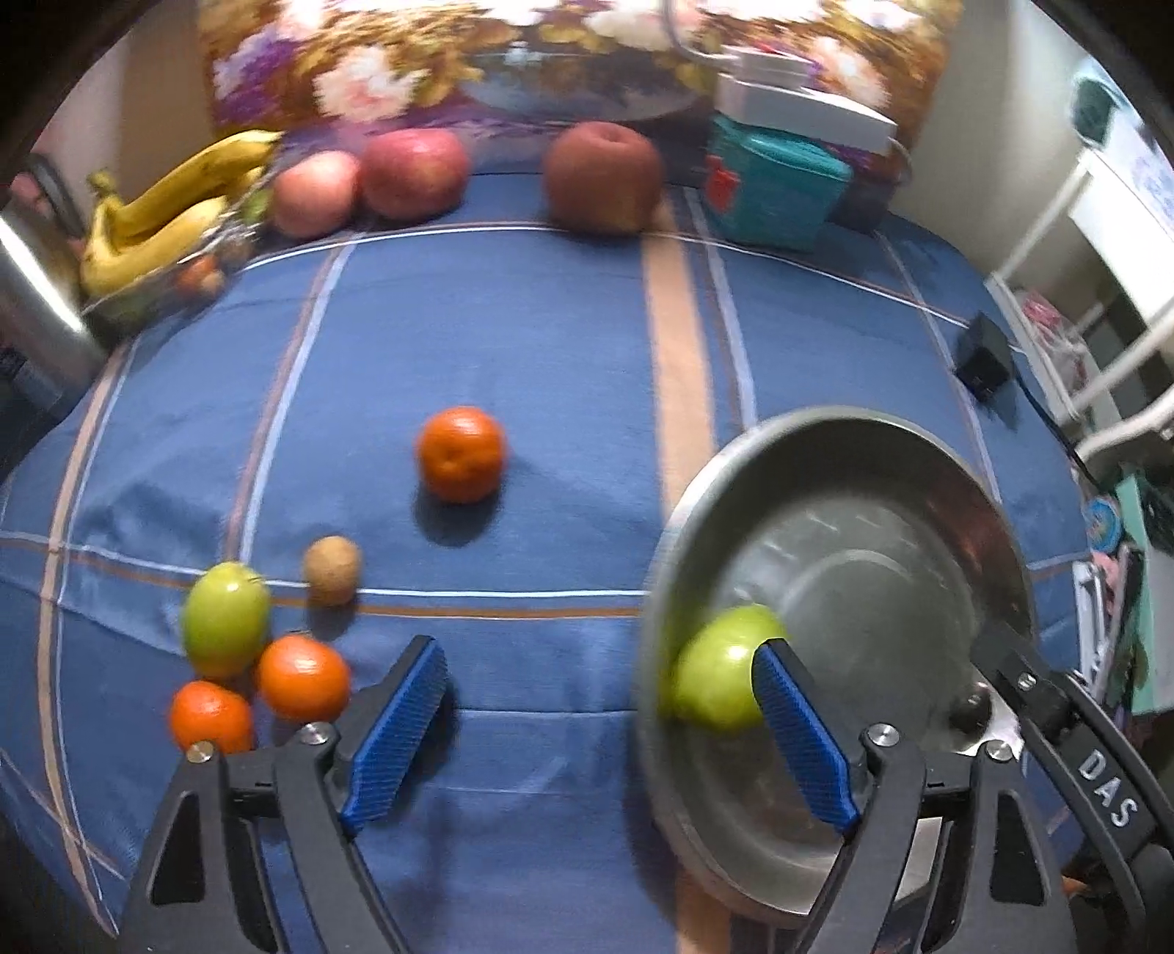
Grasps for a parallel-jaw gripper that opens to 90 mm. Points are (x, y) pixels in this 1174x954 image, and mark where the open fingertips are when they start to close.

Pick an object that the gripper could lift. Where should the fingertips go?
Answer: [[401, 492], [529, 440]]

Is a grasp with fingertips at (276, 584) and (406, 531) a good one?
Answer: Yes

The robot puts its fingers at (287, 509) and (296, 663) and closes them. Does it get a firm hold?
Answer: No

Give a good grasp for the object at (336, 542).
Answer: [[318, 630], [364, 521]]

